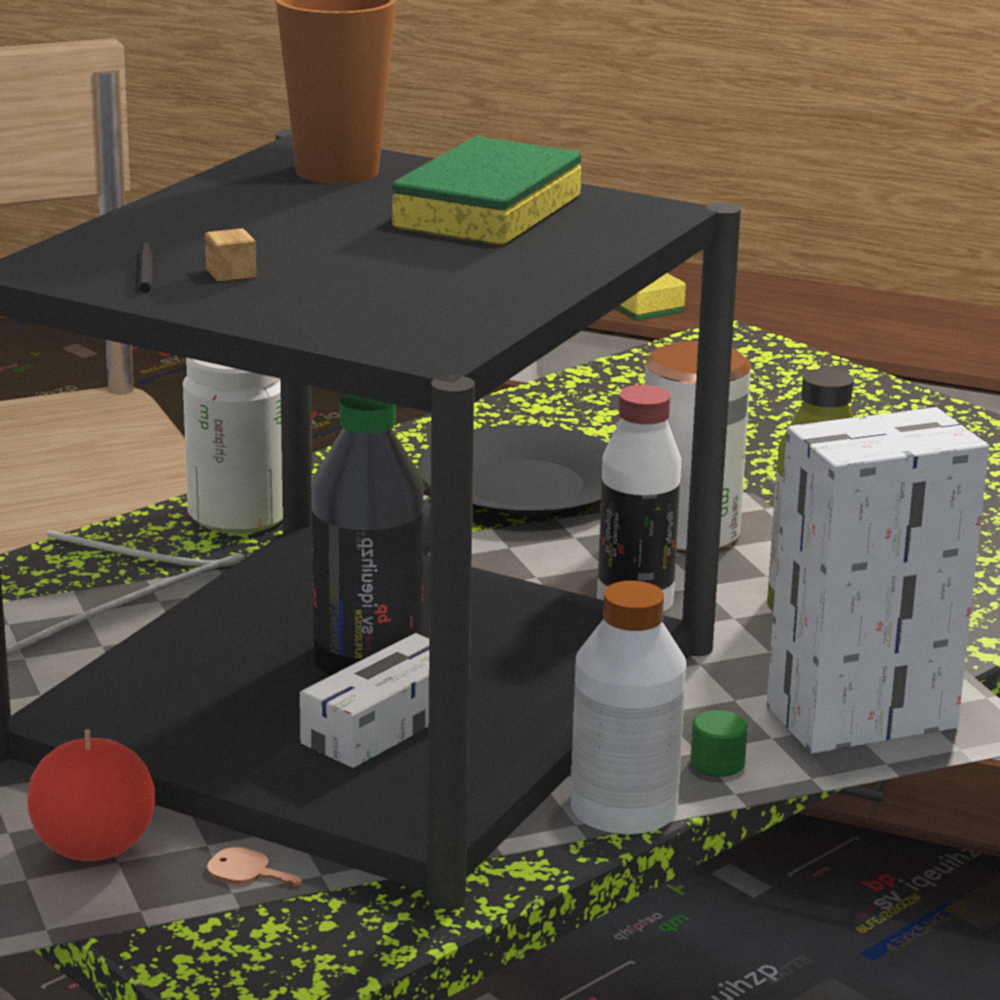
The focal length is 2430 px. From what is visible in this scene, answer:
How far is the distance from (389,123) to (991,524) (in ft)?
7.716

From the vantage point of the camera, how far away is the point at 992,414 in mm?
1771

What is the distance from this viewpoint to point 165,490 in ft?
8.059

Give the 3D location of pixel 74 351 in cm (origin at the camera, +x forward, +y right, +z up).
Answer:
(408.8, -71.5, 24.9)

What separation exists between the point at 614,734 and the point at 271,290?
0.278 meters

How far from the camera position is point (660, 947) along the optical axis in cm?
254.3

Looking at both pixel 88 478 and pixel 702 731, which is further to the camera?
pixel 88 478

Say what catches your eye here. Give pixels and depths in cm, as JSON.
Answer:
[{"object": "block", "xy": [230, 255], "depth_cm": 118.5}]

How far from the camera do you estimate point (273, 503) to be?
1555 millimetres

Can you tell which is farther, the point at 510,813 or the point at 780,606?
the point at 780,606

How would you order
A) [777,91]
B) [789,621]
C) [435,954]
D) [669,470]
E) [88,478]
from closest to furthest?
[435,954] < [789,621] < [669,470] < [88,478] < [777,91]

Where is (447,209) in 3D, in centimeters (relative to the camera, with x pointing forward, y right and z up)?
(125.2, -2.7, 14.9)

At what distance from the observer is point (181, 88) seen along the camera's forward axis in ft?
12.886

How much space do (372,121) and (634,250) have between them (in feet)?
0.599

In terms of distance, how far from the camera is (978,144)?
11.415 feet

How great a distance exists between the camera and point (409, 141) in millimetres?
3812

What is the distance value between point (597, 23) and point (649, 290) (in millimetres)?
1099

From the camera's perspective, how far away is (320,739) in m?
1.271
